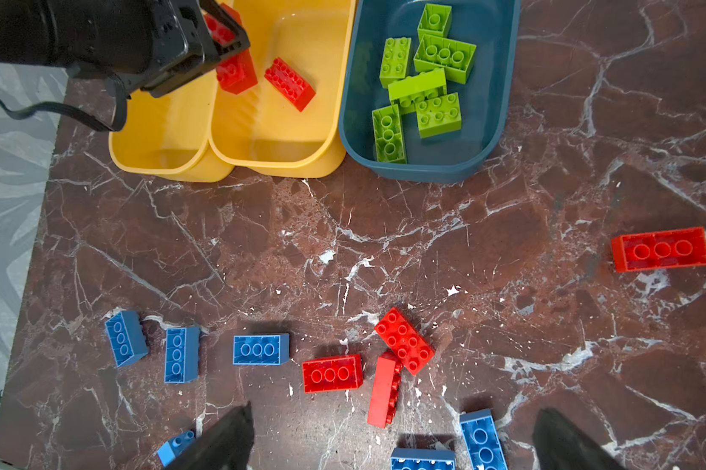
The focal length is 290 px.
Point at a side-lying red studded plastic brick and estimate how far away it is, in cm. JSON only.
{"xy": [333, 374], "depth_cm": 32.3}
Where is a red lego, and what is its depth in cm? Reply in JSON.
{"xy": [673, 248], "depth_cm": 25.9}
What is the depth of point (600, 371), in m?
0.278
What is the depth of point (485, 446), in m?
0.275
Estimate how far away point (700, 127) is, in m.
0.281
